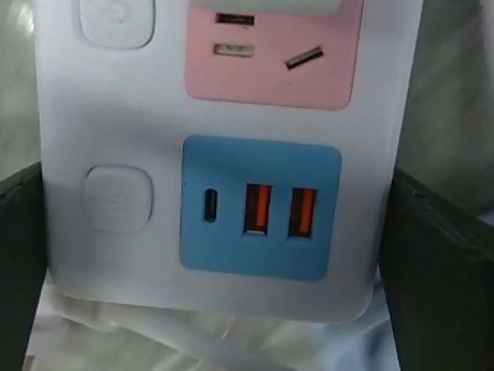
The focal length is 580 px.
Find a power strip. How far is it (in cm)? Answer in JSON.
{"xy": [219, 142], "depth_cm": 12.0}
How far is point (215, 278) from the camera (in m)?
0.131
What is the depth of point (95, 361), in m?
0.185
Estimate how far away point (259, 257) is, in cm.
12.8
